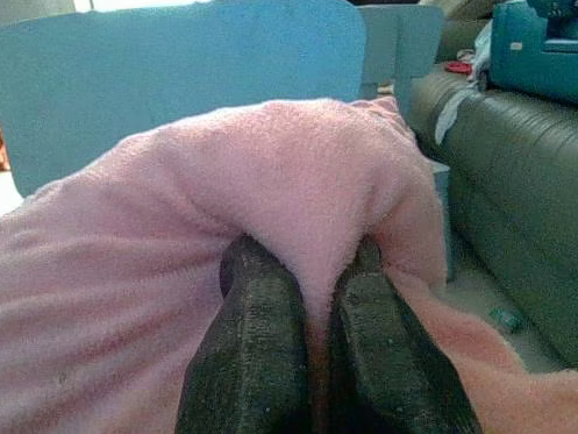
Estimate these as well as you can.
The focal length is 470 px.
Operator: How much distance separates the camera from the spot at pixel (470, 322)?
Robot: about 10.5 cm
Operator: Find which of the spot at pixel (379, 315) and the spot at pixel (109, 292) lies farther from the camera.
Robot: the spot at pixel (109, 292)
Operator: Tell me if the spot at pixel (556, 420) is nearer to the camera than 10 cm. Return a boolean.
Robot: true
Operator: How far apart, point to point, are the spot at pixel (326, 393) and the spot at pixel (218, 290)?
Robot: about 4.0 cm
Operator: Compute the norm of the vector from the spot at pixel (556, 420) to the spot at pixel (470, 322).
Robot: about 2.8 cm
